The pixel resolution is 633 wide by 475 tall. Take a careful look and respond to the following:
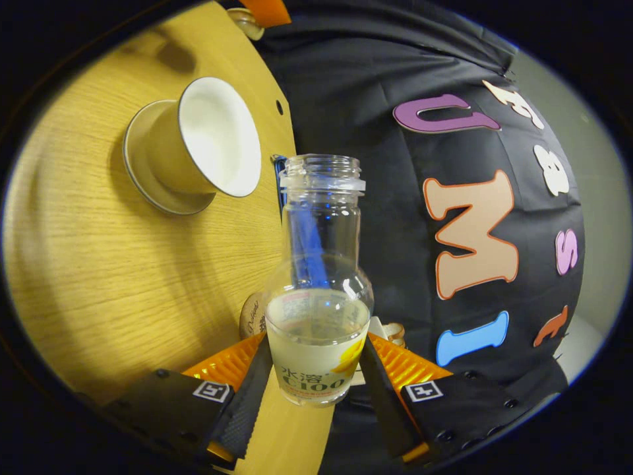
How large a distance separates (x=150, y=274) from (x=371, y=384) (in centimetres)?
16.0

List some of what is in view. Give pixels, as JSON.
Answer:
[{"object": "teacup", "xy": [206, 149]}, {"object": "clear water bottle", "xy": [318, 289]}]

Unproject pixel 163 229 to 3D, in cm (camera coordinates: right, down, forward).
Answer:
(-11.6, -0.8, 12.9)

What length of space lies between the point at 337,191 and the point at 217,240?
15.2 cm

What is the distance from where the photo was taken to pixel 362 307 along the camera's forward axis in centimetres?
9.9

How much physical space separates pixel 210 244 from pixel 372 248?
16.93 inches

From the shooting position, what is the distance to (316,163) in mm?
88

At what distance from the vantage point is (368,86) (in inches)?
20.97

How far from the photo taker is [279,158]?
39.7cm

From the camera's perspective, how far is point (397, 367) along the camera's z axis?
3.41 inches

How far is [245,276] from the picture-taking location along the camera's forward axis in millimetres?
227

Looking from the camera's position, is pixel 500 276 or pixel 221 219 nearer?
pixel 221 219

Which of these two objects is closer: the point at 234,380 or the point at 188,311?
the point at 234,380

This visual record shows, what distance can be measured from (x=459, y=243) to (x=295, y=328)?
546mm

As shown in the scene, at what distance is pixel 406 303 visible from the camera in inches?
19.85

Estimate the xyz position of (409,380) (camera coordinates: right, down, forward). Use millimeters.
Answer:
(45, 78, 72)

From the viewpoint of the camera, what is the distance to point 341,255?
0.099m
